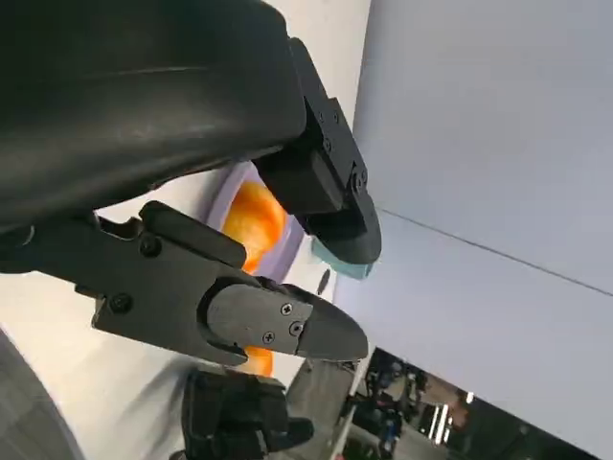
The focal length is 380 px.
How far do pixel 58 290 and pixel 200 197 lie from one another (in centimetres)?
12.1

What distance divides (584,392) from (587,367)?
0.202ft

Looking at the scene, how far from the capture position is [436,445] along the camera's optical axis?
291.0 cm

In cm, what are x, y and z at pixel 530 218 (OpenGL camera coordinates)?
(30.9, 1.8, -53.0)

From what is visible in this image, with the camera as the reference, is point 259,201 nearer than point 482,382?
Yes

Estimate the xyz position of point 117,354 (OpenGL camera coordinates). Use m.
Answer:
(-0.149, -0.094, -0.287)

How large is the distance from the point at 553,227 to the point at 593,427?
412 mm

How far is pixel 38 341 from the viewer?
0.219m

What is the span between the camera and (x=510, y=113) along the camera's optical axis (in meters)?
0.474

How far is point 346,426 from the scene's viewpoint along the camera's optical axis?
2.848 meters

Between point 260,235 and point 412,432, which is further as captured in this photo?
point 412,432

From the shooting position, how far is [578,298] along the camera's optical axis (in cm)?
55.1

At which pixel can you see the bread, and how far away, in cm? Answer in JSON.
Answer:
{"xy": [254, 219], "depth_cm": 32.1}

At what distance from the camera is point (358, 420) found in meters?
2.941

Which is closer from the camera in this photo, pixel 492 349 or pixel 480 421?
pixel 492 349

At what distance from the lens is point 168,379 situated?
36.7 centimetres

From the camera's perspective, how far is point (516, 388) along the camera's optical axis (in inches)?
27.56

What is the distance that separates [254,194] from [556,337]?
1.844 ft
